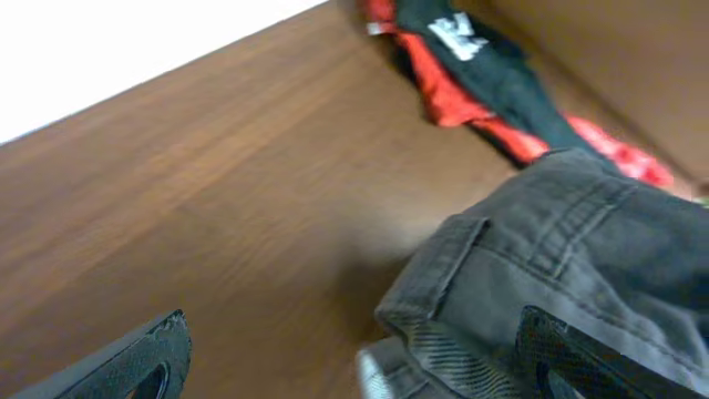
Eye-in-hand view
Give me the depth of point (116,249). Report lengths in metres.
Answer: ~0.324 metres
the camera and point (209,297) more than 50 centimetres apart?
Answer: no
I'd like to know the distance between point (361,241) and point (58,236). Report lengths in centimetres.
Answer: ~29.0 centimetres
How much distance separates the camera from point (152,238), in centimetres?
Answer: ~33.9 centimetres
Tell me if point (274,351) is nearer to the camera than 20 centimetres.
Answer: no
